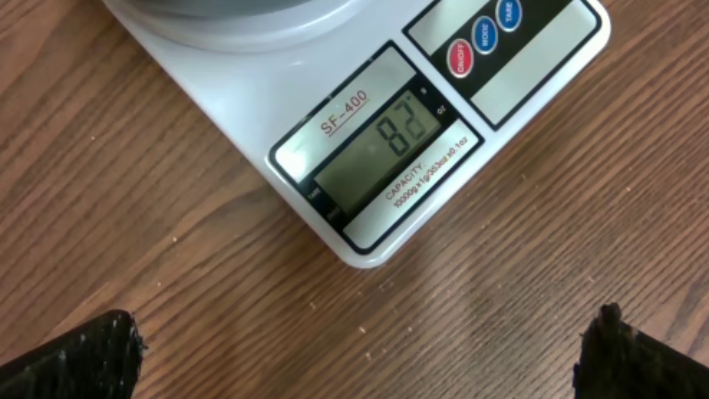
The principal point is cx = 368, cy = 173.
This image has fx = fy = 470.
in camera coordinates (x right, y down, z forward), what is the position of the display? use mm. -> (13, -18, 183)
